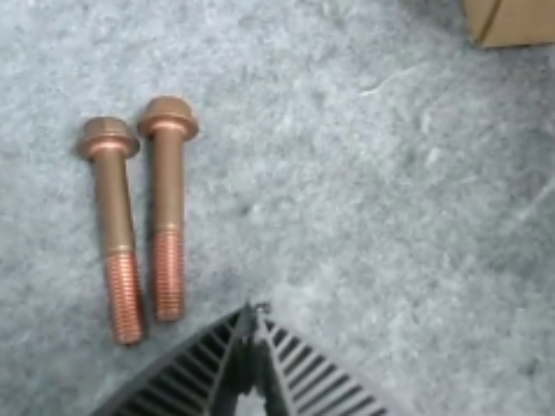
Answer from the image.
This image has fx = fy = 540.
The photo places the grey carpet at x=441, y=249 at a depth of 6.7 inches.
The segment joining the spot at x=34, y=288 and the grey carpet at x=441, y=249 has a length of 5.1 inches.
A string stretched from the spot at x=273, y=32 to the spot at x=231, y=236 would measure 3.3 inches.
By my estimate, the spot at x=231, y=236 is 7.0 inches from the camera.
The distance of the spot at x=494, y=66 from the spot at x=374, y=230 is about 3.1 inches.
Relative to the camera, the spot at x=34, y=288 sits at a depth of 6.8 inches.
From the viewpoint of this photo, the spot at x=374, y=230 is 6.9 inches away.
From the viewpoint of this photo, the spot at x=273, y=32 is 8.3 inches away.
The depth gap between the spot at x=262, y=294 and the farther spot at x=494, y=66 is 1.2 inches.
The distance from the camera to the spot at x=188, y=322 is 6.5 inches.
